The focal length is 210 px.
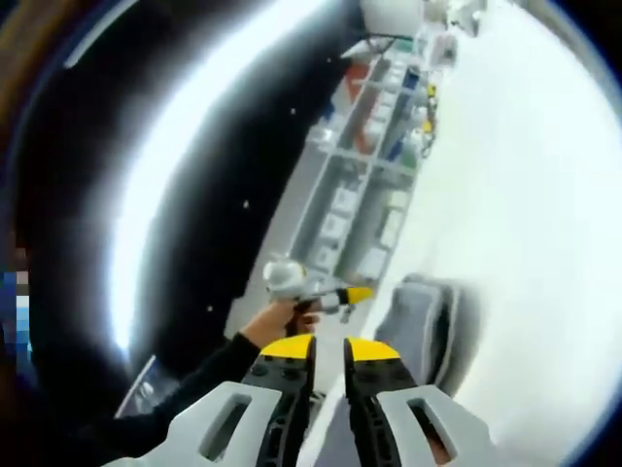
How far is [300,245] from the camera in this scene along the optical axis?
106.26 inches

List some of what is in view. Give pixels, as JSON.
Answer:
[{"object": "towel", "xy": [423, 326]}]

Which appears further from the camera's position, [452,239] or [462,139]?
[462,139]

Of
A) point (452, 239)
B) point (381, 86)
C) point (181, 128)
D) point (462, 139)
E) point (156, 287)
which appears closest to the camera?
point (452, 239)

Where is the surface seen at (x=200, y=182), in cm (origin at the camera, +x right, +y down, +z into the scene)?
(-136.8, -67.3, 194.4)

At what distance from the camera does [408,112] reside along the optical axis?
307.6 centimetres

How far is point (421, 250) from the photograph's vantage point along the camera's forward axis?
0.39 m

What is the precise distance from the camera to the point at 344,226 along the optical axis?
2325 mm

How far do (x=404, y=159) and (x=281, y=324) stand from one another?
10.268 ft

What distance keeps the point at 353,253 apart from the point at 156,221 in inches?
98.84

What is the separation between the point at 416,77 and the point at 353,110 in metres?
2.10

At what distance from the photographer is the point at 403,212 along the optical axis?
2.48 meters

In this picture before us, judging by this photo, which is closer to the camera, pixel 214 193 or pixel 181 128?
pixel 181 128

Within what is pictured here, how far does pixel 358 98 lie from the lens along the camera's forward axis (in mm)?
2621

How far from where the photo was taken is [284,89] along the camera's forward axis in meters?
2.47

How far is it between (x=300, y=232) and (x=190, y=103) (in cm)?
200.2

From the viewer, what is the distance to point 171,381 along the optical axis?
201.2 cm

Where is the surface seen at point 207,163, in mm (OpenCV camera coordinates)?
(-1311, -893, 1953)
